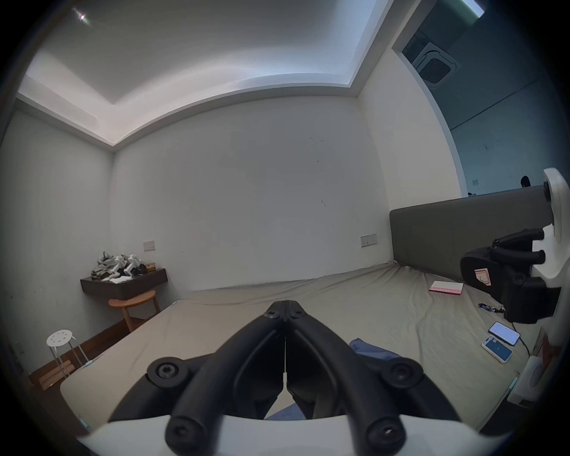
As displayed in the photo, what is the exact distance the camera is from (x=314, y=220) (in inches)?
56.93

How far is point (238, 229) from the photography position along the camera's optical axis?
4.688 ft

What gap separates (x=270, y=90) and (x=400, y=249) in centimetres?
198.6

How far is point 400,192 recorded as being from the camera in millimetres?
1250

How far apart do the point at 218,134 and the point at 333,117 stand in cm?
119.2

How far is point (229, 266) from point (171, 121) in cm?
174.9

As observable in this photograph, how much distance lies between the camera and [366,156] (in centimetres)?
146.3

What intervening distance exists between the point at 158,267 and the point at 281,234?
1.34 m

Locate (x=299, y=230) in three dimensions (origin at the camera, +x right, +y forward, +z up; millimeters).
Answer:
(127, 1442, -14)

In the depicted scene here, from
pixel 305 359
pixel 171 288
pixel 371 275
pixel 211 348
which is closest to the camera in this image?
pixel 305 359

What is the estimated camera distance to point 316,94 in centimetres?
145.0

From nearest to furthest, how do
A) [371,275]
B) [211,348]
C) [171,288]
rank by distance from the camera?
[211,348]
[371,275]
[171,288]

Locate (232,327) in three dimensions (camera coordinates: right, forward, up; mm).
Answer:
(-276, 767, -522)

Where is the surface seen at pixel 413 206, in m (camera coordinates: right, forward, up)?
(1.012, 1.077, 0.172)

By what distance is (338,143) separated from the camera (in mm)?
1459

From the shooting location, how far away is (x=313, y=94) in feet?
4.76

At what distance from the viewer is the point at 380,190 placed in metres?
1.46

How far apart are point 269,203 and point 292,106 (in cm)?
107.7

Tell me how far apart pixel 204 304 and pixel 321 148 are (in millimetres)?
1664

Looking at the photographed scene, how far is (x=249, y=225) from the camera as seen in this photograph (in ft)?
4.70

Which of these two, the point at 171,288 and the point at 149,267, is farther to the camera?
the point at 171,288

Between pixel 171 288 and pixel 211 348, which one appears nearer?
pixel 211 348

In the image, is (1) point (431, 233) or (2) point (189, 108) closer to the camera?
(1) point (431, 233)
